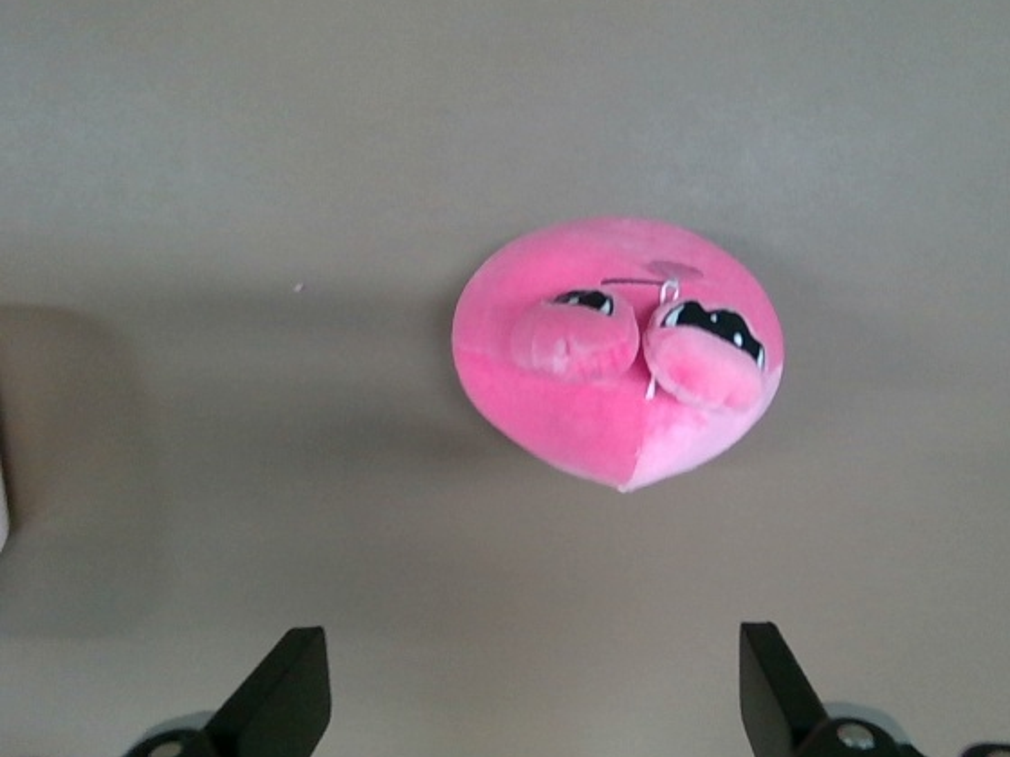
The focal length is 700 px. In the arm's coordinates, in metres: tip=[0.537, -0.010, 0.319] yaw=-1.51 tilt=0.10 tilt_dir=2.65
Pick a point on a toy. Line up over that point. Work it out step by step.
Toy: at (619, 341)
Where the gripper would land: (575, 425)
Offset right in the picture ~ 0.022 m
Offset up in the picture ~ 0.051 m
Picture right, in the arm's axes = (cos(yaw), sin(yaw)) = (cos(-1.51), sin(-1.51)) = (0.061, -0.998)
Picture up, in the arm's axes = (-sin(yaw), cos(yaw)) = (0.998, 0.061)
Move = offset right * picture right + offset up * picture up = 0.022 * (0.061, -0.998) + 0.051 * (0.998, 0.061) = (0.052, -0.019) m
Goal = tip + move = (0.537, -0.010) + (0.052, -0.019) = (0.589, -0.029) m
Distance to move = sqrt(0.052**2 + (-0.019)**2) = 0.055 m
Lined up already (within 0.02 m)? 0.055 >= 0.02, so no
